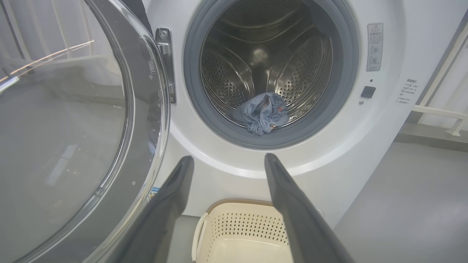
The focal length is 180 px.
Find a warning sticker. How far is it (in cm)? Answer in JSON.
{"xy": [374, 27], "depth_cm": 29.3}
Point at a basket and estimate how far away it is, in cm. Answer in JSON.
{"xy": [239, 236], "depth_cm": 53.5}
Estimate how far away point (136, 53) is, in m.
0.239
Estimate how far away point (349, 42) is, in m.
0.306
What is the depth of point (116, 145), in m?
0.253
